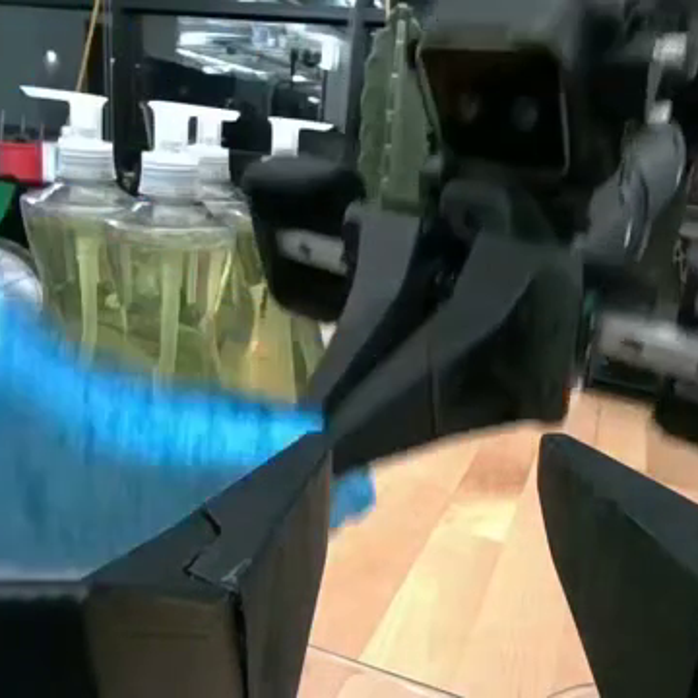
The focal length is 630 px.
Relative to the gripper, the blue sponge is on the left.
